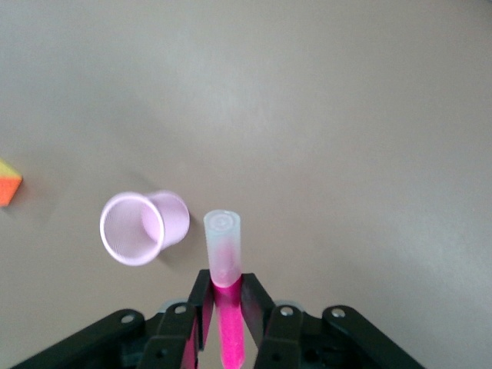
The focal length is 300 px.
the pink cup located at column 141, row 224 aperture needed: 87 millimeters.
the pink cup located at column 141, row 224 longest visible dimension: 123 millimeters.
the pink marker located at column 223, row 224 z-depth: 123 millimeters.
